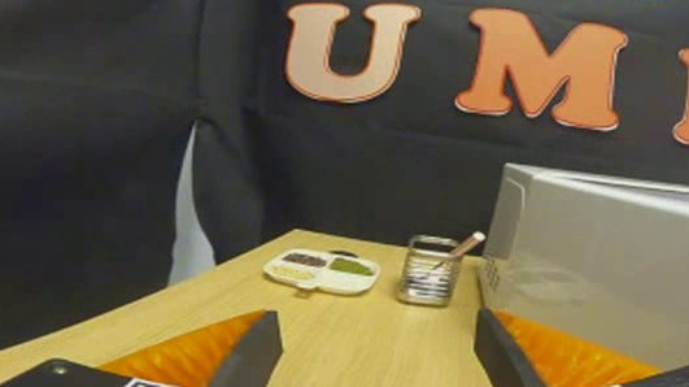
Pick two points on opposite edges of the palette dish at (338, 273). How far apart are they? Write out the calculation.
True size ≈ 17.5 cm
Opposite edges: (267, 263), (378, 278)
Size in the image = √((378 - 267)² + (278 - 263)²) = 112 px
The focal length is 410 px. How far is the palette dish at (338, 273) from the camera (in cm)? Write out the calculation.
Distance = focal length · true size / size in the image = 410 · 17.5 / 112 = 64.1 cm
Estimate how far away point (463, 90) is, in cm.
87.0
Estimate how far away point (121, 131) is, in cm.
81.4
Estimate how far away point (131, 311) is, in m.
0.368
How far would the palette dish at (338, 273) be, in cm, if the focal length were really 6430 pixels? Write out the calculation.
Distance = focal length · true size / size in the image = 6430 · 17.5 / 112 = 1004.7 cm
